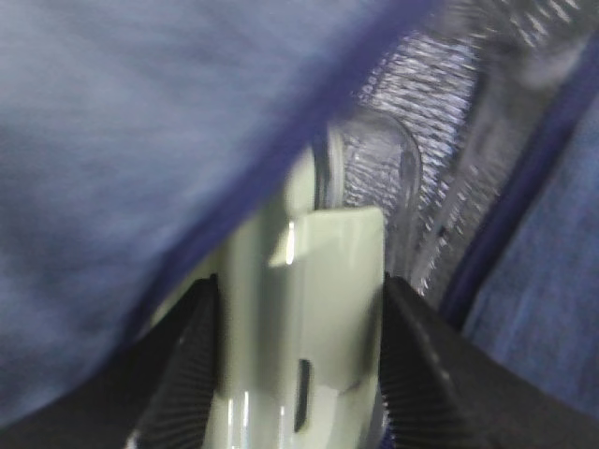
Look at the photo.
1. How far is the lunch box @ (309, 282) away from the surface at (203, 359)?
I get 27mm.
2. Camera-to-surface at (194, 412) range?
I'd estimate 88mm.
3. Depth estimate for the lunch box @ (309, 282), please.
Around 94mm.
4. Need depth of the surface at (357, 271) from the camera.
It's 99mm away.
